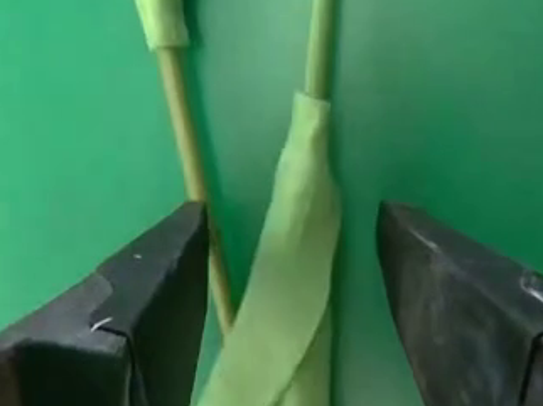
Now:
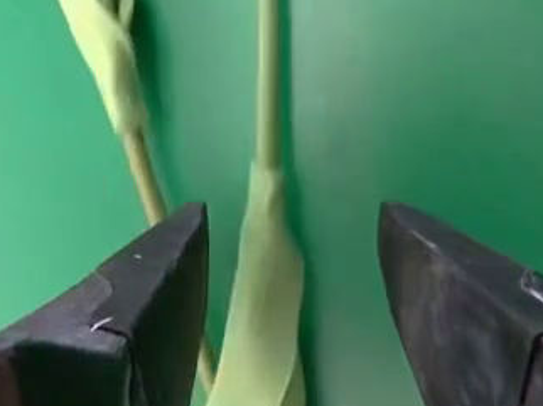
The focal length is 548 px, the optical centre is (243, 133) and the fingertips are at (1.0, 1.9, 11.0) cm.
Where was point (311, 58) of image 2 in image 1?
out of view
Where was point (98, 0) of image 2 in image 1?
out of view
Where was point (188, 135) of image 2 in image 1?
[225, 65]
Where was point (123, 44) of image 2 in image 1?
out of view
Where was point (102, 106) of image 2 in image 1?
[136, 19]
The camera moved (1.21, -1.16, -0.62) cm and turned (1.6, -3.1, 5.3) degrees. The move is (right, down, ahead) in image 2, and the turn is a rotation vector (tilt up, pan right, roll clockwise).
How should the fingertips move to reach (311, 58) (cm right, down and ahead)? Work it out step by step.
Same point in image 1: out of view, so can't triangulate
Depth by eye ≈ 11.7 cm
Right of the camera = (x - centre x) · depth / focal length = (311 - 243) · 11.7 / 548 = 1.5 cm
Down from the camera = (y - centre y) · depth / focal length = (58 - 133) · 11.7 / 548 = -1.6 cm
From the fingertips = (right, down, depth) - fingertips = (1.5, -1.6, 11.7) - (1.0, 1.9, 11.0) = (0.5, -3.5, 0.7) cm
Between the fingers? no
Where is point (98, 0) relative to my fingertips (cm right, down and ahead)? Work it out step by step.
Same point in image 1: out of view, so can't triangulate
Depth by eye ≈ 12.0 cm
Right of the camera = (x - centre x) · depth / focal length = (98 - 243) · 12.0 / 548 = -3.2 cm
Down from the camera = (y - centre y) · depth / focal length = (0 - 133) · 12.0 / 548 = -2.9 cm
From the fingertips = (right, down, depth) - fingertips = (-3.2, -2.9, 12.0) - (1.0, 1.9, 11.0) = (-4.2, -4.8, 1.0) cm
Between the fingers? no
